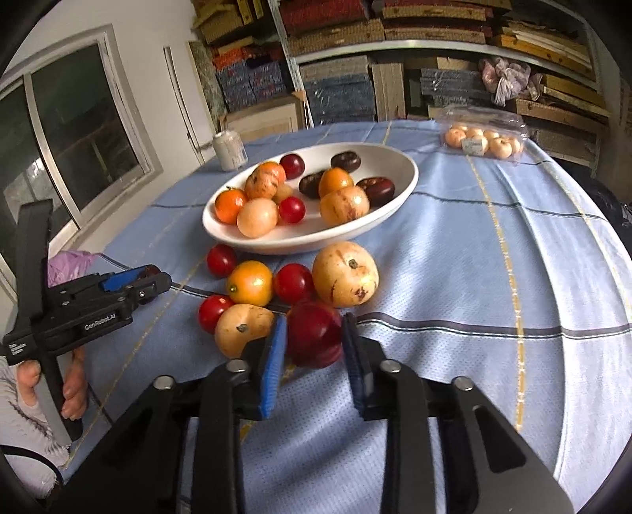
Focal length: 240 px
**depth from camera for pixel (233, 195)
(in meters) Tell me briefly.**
Roughly 0.262 metres.

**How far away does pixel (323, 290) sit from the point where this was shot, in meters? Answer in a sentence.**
The camera is 0.159 metres from pixel (323, 290).

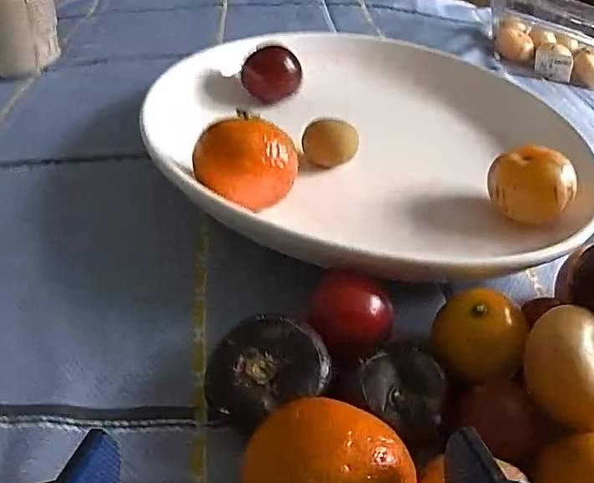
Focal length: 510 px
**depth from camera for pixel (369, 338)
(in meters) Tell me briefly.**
Roughly 0.176 metres.

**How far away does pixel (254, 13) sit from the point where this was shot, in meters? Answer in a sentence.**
The camera is 0.516 metres from pixel (254, 13).

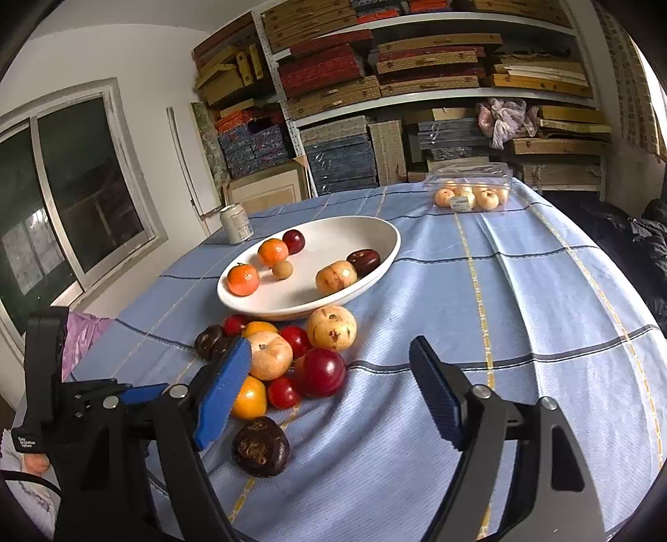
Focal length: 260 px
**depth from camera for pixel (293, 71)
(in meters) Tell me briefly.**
Roughly 1.047 metres.

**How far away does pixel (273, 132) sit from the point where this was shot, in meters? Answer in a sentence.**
The camera is 1.447 metres from pixel (273, 132).

